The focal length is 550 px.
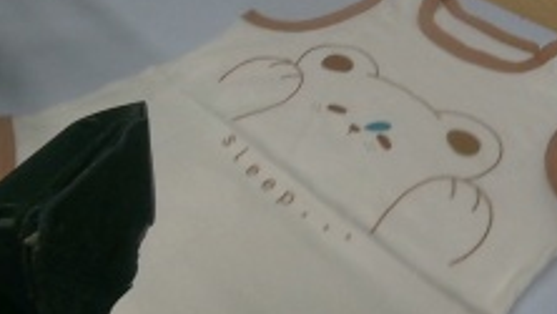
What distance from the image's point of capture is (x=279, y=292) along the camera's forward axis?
0.868ft

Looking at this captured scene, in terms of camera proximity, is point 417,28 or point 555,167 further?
point 417,28

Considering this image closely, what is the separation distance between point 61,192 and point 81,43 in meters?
0.383

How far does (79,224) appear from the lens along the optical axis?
0.237ft

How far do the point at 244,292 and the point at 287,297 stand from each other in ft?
0.067

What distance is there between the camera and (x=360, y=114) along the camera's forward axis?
0.350m

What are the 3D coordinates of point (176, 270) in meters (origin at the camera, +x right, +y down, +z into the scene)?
(-0.048, 0.054, 0.276)

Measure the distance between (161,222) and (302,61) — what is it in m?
0.162

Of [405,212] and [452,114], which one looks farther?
[452,114]

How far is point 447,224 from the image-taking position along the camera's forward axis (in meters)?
0.286

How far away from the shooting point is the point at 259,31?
42.2 cm

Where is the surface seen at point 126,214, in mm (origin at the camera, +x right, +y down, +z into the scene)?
(-22, 8, 84)

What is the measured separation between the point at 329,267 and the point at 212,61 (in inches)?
7.49

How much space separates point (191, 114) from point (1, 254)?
296 mm

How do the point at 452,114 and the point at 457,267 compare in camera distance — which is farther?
the point at 452,114

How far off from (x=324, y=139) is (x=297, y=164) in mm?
27

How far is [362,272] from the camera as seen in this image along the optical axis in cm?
26.8

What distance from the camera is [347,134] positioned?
0.338m

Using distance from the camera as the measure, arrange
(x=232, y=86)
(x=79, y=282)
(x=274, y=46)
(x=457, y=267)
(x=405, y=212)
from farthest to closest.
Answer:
(x=274, y=46) > (x=232, y=86) > (x=405, y=212) > (x=457, y=267) > (x=79, y=282)

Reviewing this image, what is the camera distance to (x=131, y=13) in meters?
0.450

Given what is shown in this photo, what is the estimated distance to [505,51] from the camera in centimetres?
39.0

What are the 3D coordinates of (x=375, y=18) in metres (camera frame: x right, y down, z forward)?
(0.079, -0.112, 0.431)

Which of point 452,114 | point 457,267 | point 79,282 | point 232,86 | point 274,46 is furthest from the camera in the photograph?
point 274,46
